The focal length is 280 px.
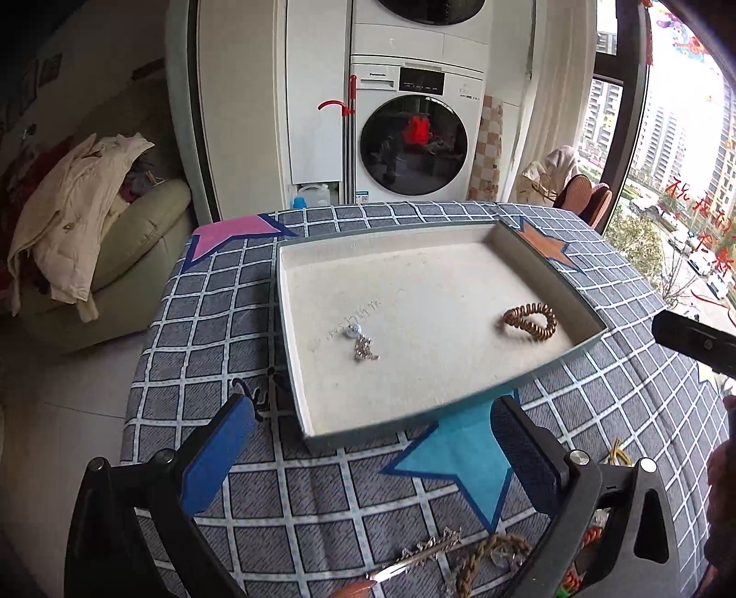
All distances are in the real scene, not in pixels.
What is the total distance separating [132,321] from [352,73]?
1.24 meters

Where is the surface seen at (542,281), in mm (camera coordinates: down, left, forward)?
(-40, -205, 294)

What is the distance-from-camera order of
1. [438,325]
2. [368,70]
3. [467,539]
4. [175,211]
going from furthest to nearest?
[368,70], [175,211], [438,325], [467,539]

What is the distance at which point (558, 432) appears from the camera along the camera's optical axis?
0.586 feet

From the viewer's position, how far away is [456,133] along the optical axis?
3.467 feet

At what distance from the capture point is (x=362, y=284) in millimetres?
289

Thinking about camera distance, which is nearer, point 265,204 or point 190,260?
point 190,260

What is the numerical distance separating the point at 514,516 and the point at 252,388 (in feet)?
0.71

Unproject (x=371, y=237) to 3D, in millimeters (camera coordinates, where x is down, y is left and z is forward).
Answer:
(-87, 0, 312)

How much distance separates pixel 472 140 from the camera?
1093 millimetres

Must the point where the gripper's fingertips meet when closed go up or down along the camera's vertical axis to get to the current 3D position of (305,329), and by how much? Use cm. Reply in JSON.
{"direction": "up", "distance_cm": 2.2}

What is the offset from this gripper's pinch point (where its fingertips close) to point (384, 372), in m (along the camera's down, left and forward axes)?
(0.010, -0.011, 0.086)

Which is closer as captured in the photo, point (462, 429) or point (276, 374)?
point (462, 429)

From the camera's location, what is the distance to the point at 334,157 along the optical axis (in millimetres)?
1125

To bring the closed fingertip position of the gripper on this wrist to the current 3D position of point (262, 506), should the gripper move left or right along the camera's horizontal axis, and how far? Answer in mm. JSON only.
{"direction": "left", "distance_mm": 69}

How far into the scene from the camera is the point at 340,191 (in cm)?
119.8

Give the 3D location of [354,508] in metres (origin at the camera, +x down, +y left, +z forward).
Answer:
(0.120, 0.010, 0.146)

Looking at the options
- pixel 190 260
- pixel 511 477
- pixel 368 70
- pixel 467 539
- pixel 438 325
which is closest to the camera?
pixel 467 539

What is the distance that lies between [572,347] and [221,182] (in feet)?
3.52

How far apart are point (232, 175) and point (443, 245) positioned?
0.85 metres

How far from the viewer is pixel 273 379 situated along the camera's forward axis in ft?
0.69

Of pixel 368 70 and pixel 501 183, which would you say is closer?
pixel 368 70

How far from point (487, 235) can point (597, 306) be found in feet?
0.60

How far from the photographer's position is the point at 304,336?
0.24 metres

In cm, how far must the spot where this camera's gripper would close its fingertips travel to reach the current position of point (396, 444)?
7.4

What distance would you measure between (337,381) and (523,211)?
0.47 meters

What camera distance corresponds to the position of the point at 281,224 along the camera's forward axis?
0.38 meters
